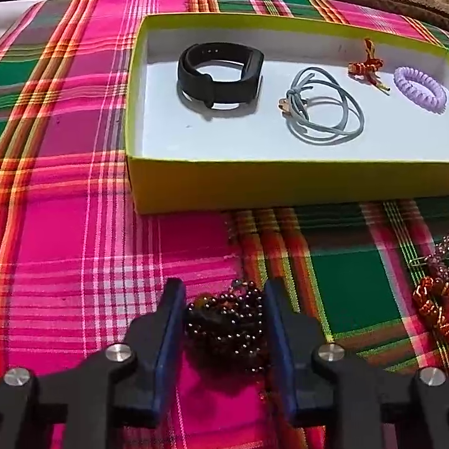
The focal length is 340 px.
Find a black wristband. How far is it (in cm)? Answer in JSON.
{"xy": [198, 84], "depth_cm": 18.9}
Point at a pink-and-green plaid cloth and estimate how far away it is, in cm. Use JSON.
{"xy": [13, 252], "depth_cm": 12.9}
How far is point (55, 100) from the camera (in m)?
0.195
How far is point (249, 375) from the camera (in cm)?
11.2
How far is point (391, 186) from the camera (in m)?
0.155
